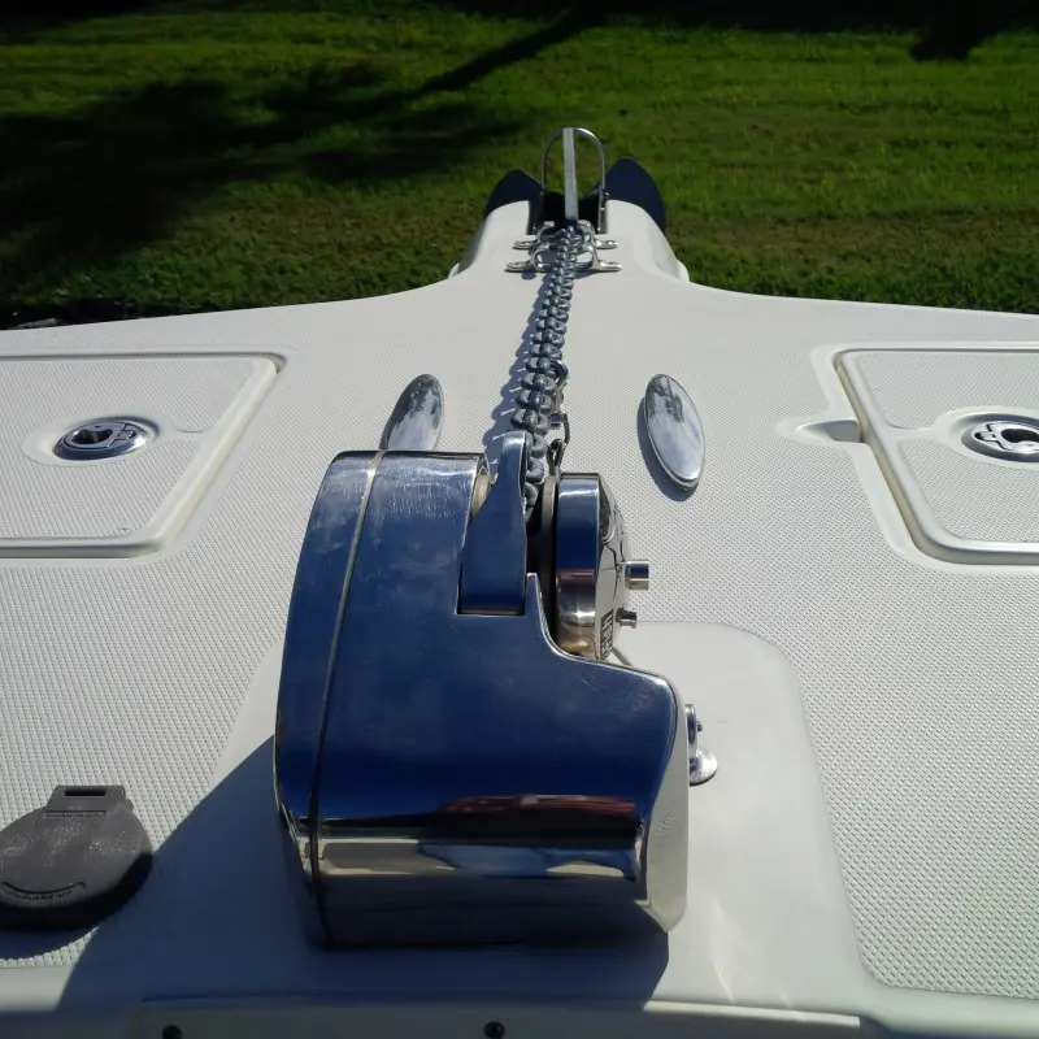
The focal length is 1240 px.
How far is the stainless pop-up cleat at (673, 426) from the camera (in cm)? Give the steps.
Endpoints: (659, 373), (691, 491)
Actual span ≈ 10.4 cm
Span in the image = √((691 − 659)² + (491 − 373)²) = 122 px
Depth = focal length × actual span ÷ span in the image = 1240 × 10.4 ÷ 122 = 105.7 cm
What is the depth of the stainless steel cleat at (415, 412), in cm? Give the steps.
Endpoints: (425, 374), (406, 451)
Actual span ≈ 6.8 cm
Span in the image = √((425 − 406)² + (451 − 374)²) = 79 px
Depth = focal length × actual span ÷ span in the image = 1240 × 6.8 ÷ 79 = 106.7 cm
